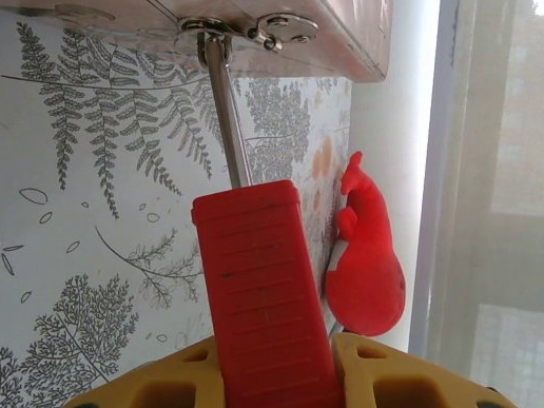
Query: what is distance of pixel x=386, y=158 to the camera
Measure in centimeters.
Result: 64.9
Query: At which pixel can you see the metal hasp, and how far away, in centimeters?
Result: x=261, y=28, 9.9 cm
Query: Please identify which of pixel x=61, y=391 and the padlock is nearest the camera.
Result: padlock
